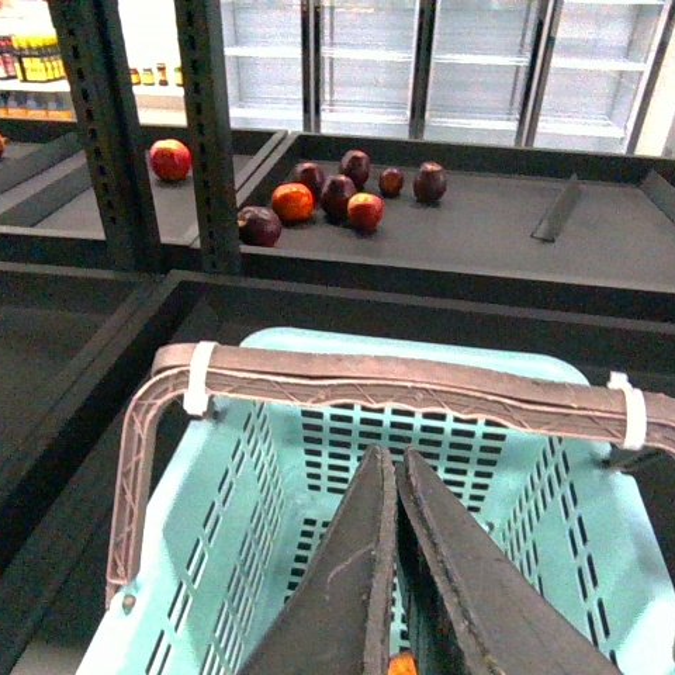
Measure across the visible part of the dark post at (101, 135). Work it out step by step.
Real span ≈ 7.7 cm
Endpoints: (82, 139), (137, 129)
Apparent span = √((137 − 82)² + (139 − 129)²) = 56 px
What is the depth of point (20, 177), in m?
1.39
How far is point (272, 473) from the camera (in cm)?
51.4
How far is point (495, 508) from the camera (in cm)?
52.3
